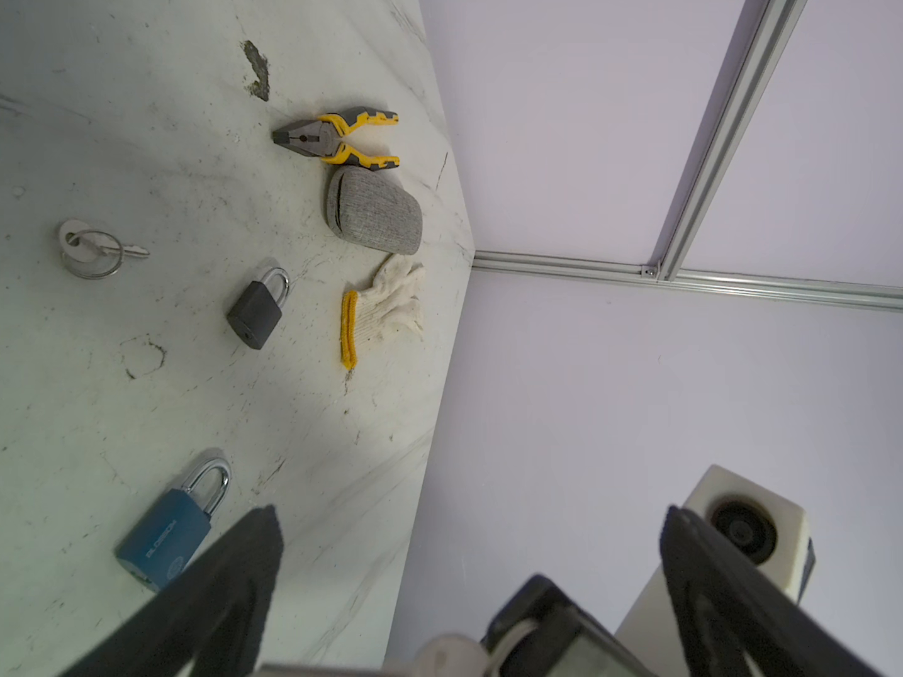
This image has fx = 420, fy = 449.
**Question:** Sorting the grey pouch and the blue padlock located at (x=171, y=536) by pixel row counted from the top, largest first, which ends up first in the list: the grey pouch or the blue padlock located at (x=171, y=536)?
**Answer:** the blue padlock

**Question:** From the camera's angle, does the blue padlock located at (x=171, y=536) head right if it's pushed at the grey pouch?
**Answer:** yes

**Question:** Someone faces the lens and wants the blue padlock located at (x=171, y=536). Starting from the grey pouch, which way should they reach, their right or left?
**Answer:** right

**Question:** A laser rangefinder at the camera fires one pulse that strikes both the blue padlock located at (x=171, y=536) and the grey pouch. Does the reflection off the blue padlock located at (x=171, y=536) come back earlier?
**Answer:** yes

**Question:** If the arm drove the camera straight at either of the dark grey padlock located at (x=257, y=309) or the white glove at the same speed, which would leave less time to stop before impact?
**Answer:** the dark grey padlock

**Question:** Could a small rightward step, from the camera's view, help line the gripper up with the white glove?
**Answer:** no

